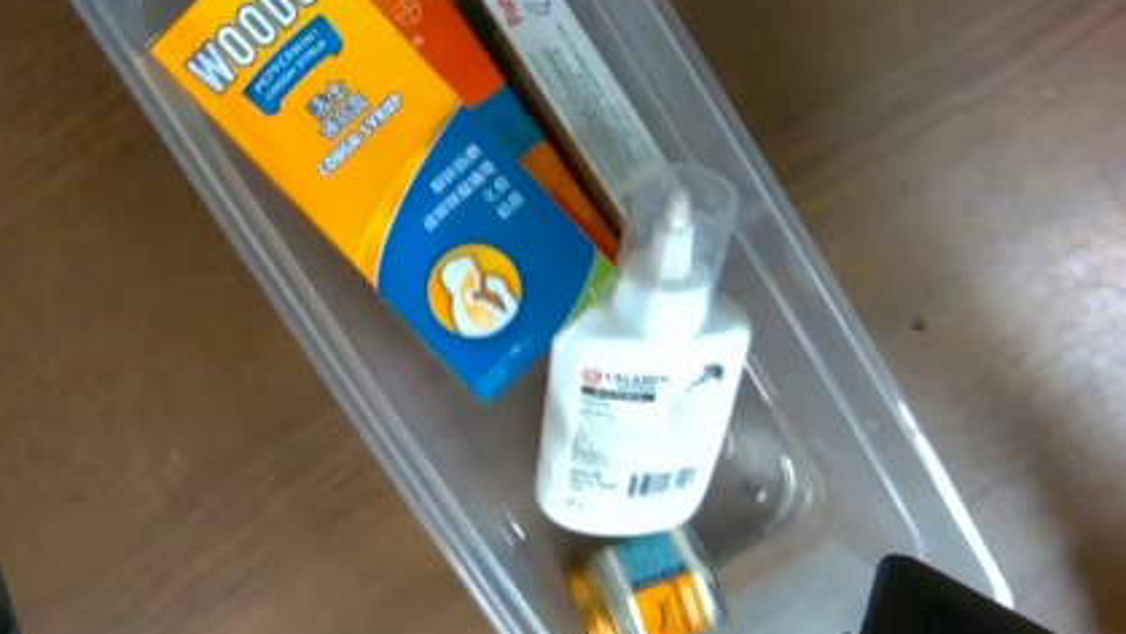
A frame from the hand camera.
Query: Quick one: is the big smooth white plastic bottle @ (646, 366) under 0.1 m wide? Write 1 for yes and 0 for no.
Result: 1
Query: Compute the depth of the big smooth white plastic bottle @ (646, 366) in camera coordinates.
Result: about 0.269 m
